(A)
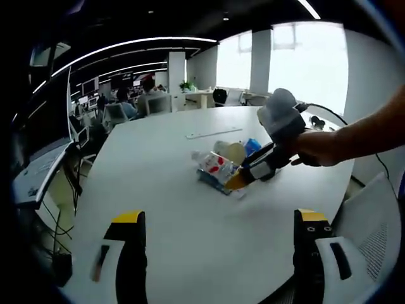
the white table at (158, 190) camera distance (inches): 12.0
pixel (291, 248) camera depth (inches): 6.9
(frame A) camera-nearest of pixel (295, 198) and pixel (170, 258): pixel (170, 258)
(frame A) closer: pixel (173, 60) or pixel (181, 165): pixel (181, 165)
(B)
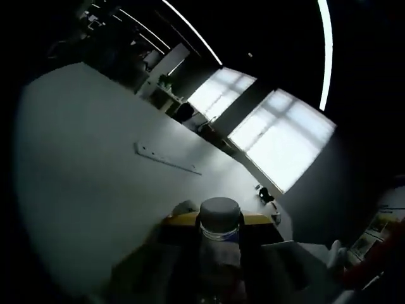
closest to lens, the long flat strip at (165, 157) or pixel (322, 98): long flat strip at (165, 157)
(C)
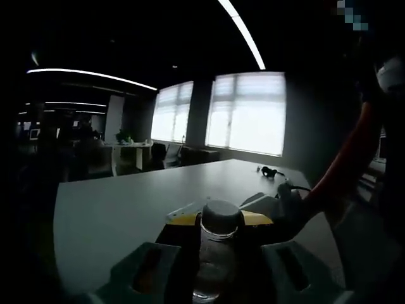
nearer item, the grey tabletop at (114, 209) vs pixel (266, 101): grey tabletop at (114, 209)
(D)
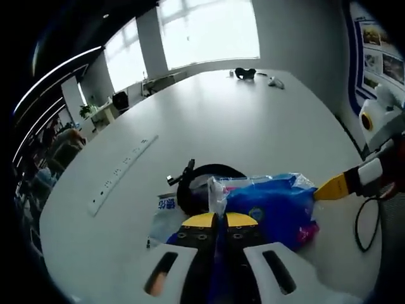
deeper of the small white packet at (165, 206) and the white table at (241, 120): white table
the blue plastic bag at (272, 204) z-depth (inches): 5.0
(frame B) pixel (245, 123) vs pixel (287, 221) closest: pixel (287, 221)
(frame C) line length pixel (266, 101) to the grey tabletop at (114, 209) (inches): 112.7
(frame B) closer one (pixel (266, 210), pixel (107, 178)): pixel (107, 178)
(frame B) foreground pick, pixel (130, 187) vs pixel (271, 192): pixel (130, 187)
